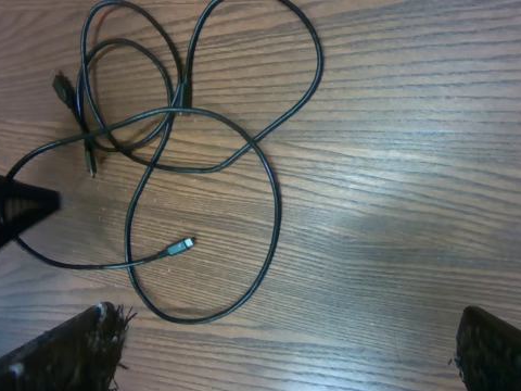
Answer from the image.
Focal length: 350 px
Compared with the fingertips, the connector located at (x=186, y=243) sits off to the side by 0.104 meters to the left.
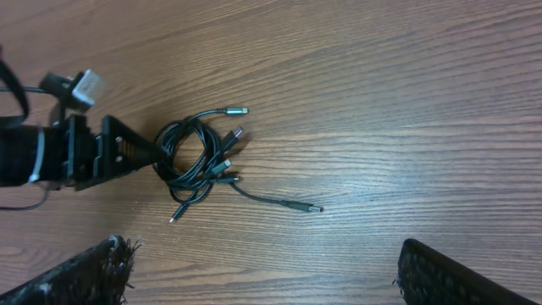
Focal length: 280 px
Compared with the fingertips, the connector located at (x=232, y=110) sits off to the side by 0.052 meters to the left.
